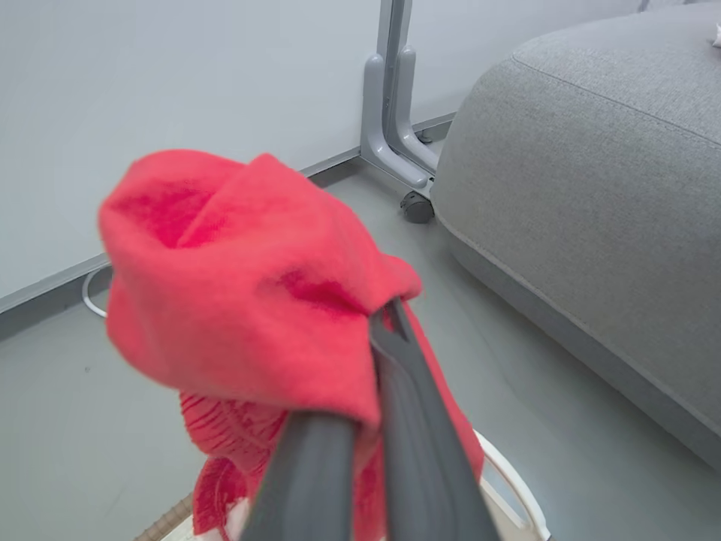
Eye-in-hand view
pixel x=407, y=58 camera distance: 634 mm
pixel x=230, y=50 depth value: 444 mm
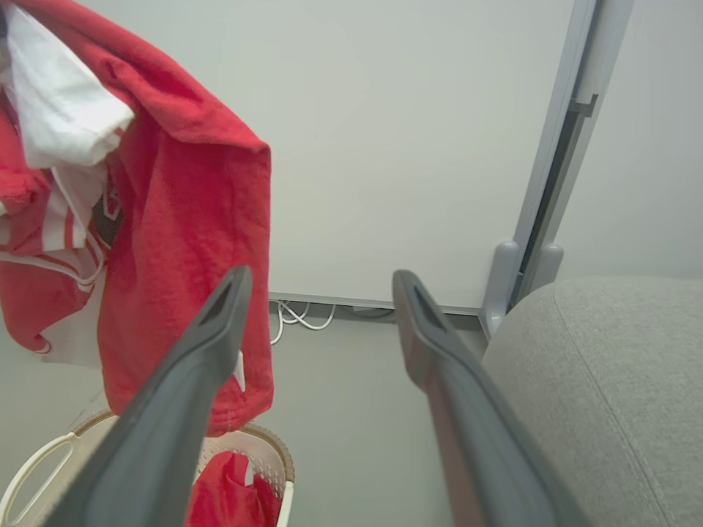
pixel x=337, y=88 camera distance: 576 mm
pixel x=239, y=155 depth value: 140 mm
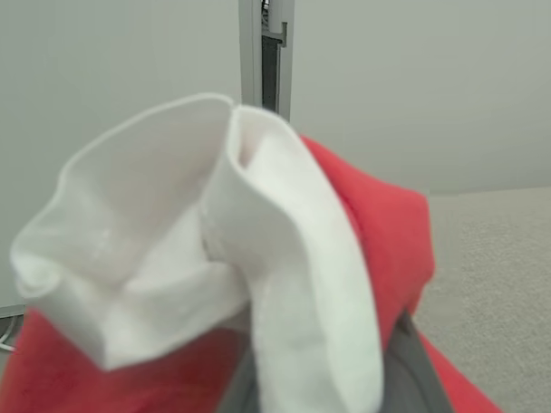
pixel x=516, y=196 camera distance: 436 mm
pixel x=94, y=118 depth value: 650 mm
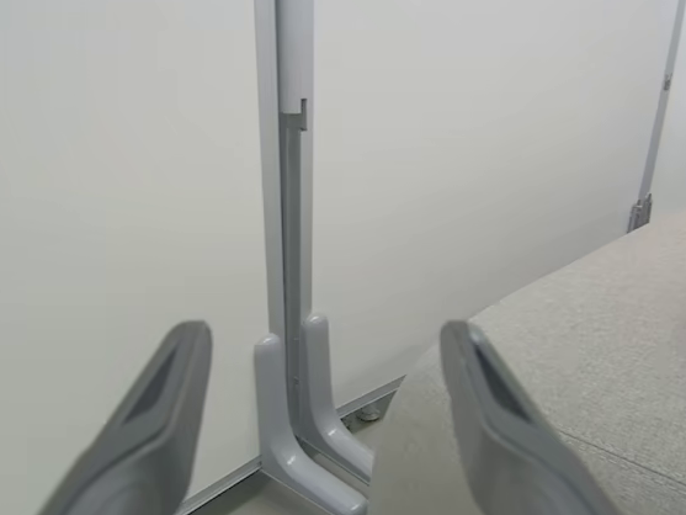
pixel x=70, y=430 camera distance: 542 mm
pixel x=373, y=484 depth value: 499 mm
